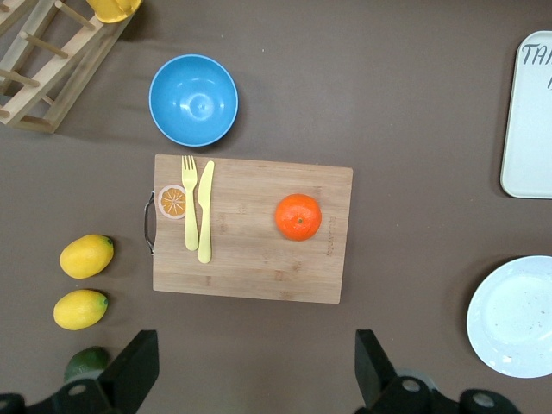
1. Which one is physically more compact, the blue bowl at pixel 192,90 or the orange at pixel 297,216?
the orange
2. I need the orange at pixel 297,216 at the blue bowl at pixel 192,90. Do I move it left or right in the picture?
left
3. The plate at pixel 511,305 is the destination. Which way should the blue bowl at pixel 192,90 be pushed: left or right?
right
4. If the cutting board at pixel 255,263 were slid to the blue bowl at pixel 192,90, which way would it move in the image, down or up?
up
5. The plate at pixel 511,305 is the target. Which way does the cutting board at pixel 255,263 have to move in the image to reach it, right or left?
right
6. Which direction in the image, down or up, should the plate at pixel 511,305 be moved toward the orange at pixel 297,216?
up
